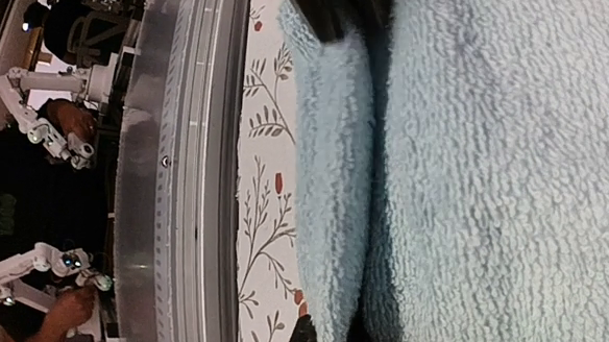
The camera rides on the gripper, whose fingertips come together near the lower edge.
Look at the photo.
1. Check whether the pale blue terry towel at 509,286 sits less than 0.028 metres away from the jaw tips.
1: No
2: Yes
1
